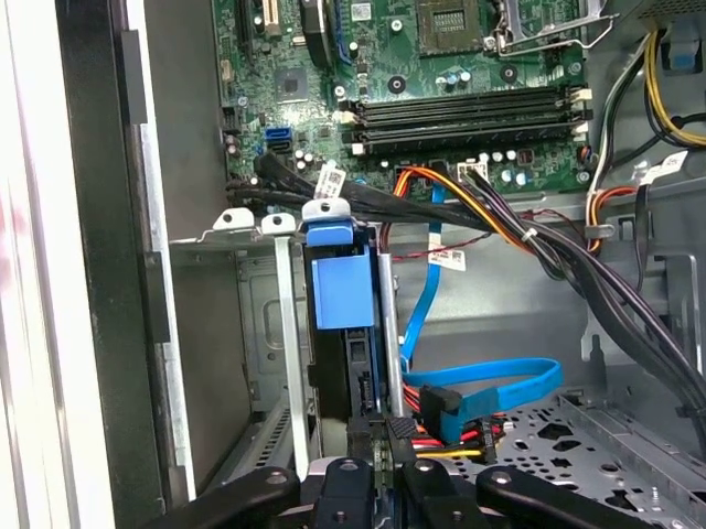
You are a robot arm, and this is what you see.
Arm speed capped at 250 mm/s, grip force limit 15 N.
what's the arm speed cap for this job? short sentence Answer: The arm speed is capped at 250 mm/s.
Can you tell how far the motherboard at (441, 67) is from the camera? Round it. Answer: 29 cm
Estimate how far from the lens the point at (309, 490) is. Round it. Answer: 11 cm
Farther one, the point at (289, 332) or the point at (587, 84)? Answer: the point at (587, 84)
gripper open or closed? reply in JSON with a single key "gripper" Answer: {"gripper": "closed"}
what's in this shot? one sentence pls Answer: The inside of an open desktop computer case, with a green circuit board at the top, bundles of cables across the middle and black gripper jaws at the bottom.
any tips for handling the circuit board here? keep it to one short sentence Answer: Hold it by the edges and take anti-static precautions.
